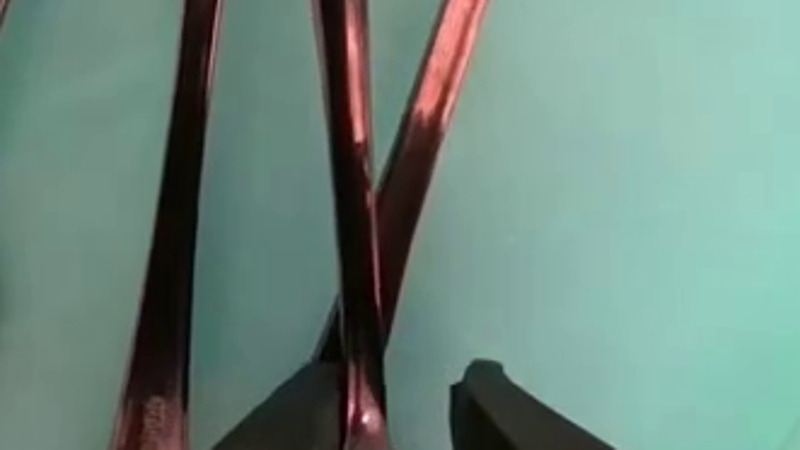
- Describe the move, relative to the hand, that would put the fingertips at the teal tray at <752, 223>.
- Right 0.056 m; up 0.019 m; forward 0.020 m.
